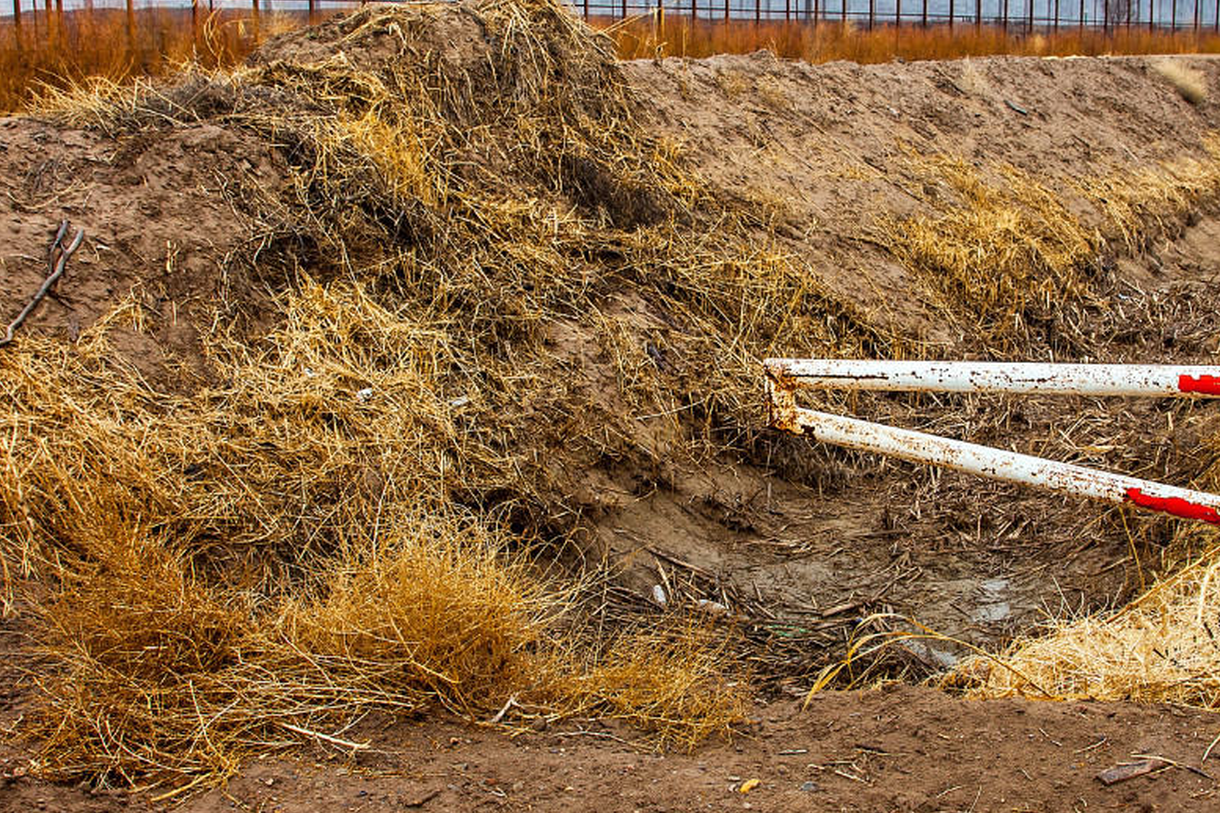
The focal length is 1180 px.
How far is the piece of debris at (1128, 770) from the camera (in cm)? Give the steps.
Endpoints: (1097, 780), (1161, 760)
Real span ~ 15.1 cm
Apparent span = sqrt((1161 - 1097)**2 + (780 - 760)**2) = 67 px
Distance = focal length * real span / apparent span = 1180 * 15.1 / 67 = 265.9 cm
